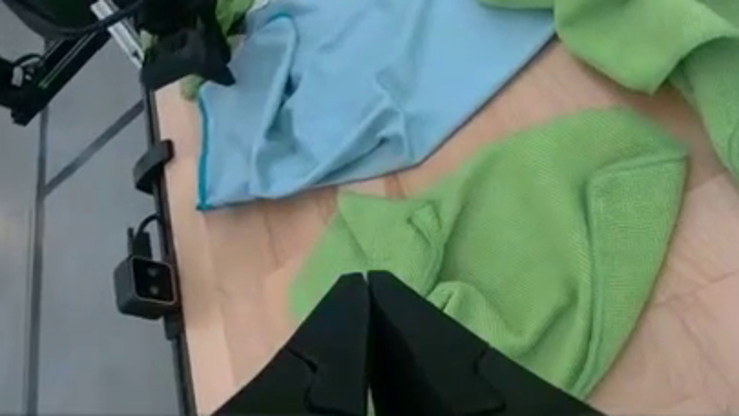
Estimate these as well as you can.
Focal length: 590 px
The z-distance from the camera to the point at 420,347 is 8 centimetres.
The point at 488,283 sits 36 centimetres from the camera.
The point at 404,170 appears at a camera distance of 43 centimetres.
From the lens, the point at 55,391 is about 202 centimetres away.
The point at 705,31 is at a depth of 30 centimetres.
